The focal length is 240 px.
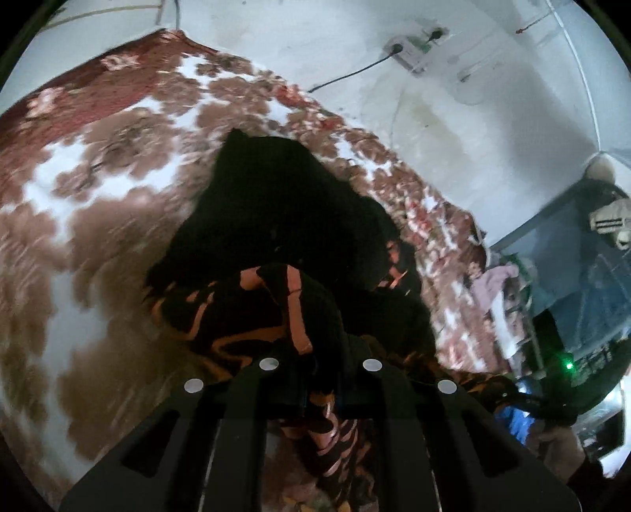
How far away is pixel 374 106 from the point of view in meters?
0.785

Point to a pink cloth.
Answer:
(493,280)

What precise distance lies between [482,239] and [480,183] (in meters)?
0.329

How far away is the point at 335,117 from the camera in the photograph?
0.801 meters

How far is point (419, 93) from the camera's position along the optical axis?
0.714 m

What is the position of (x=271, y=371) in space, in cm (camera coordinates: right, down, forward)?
(-1.6, 3.8, 7.6)

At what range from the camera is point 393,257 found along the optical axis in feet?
1.739

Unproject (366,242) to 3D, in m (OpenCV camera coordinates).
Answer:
(0.092, -0.035, 0.464)

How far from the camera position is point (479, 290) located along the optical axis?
1.010m

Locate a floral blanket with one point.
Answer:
[79, 189]

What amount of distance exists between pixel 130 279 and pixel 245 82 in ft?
2.265

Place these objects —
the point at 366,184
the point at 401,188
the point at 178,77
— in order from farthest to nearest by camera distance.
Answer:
the point at 401,188, the point at 366,184, the point at 178,77

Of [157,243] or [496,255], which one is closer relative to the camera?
[157,243]

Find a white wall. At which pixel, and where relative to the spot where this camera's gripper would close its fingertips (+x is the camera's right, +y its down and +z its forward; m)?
(434,99), offset (0.452, -0.669, 0.586)

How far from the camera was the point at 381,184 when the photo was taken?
2.649 ft

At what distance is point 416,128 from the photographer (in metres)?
0.832

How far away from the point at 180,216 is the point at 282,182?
7.89 inches

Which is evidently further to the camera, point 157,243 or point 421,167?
point 421,167

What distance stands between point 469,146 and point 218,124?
100.6cm

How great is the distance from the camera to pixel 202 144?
39.2 cm
